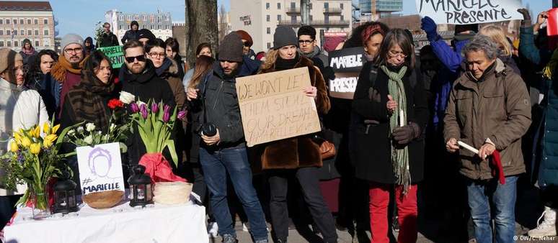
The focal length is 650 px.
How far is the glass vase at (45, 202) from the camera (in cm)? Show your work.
Edges: (46, 183), (46, 217)
Real size ≈ 22.3 cm
Size in the image = 217 - 183 = 34 px
Depth = focal length · real size / size in the image = 650 · 22.3 / 34 = 426.3 cm
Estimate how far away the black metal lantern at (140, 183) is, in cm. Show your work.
Edges: (139, 164), (142, 206)
Real size ≈ 29.4 cm
Size in the image = √((142 - 139)² + (206 - 164)²) = 42 px
Depth = focal length · real size / size in the image = 650 · 29.4 / 42 = 455.0 cm
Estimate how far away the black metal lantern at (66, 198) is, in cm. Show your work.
Edges: (64, 178), (64, 213)
Real size ≈ 23.7 cm
Size in the image = 213 - 178 = 35 px
Depth = focal length · real size / size in the image = 650 · 23.7 / 35 = 440.1 cm
